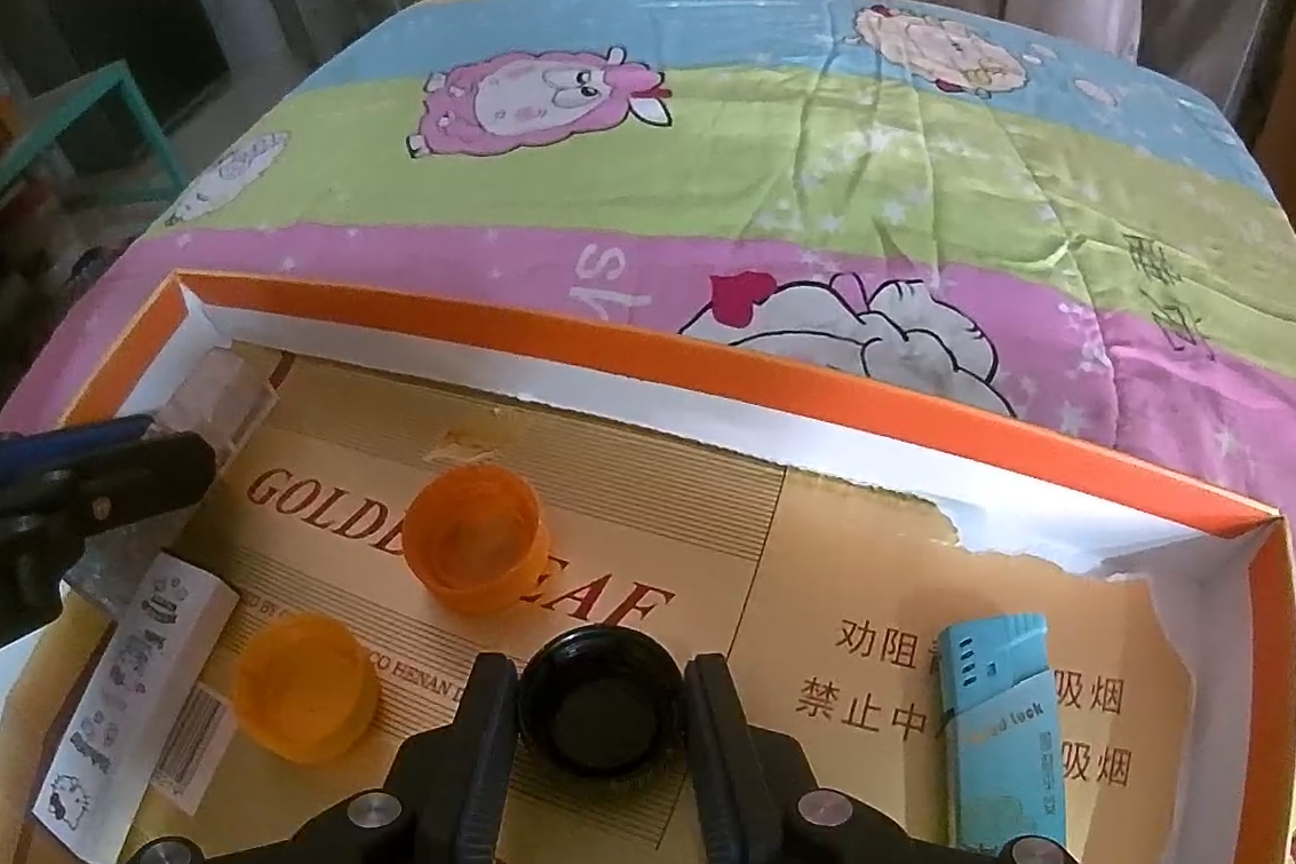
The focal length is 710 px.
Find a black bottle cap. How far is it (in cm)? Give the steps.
Location: (602, 691)
Edge pixels: (600, 625), (600, 779)
Size in the image = 779 − 625 = 154 px
Actual size ≈ 2.8 cm
Distance from the camera = focal length × actual size / size in the image = 710 × 2.8 / 154 = 12.9 cm
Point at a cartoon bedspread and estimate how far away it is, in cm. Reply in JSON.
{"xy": [995, 216], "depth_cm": 19.7}
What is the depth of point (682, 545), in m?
0.15
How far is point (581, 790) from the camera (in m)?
0.12
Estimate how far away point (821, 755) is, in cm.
11.9
